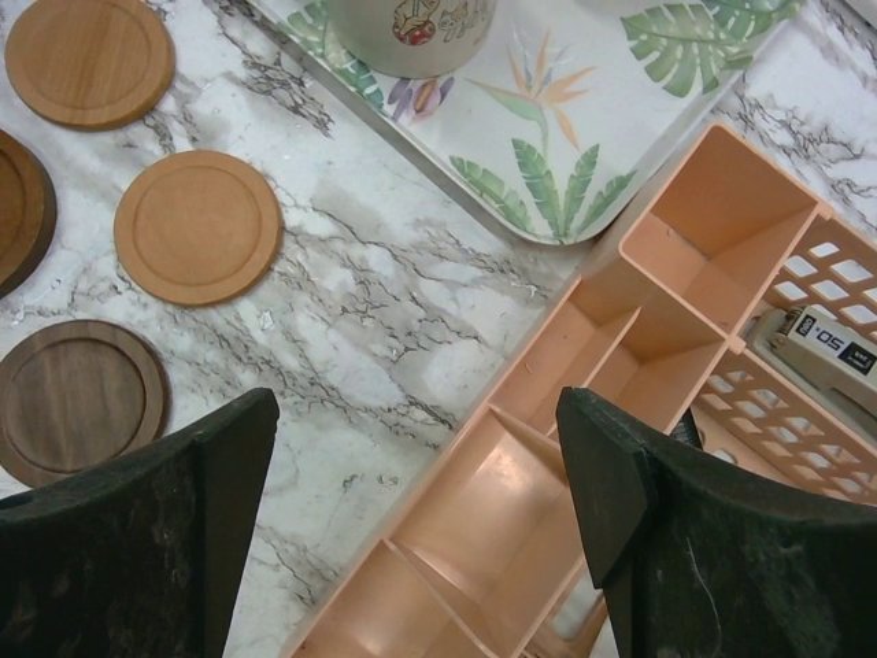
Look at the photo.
The tan wooden coaster at (199, 226) measures 9.0 cm across.
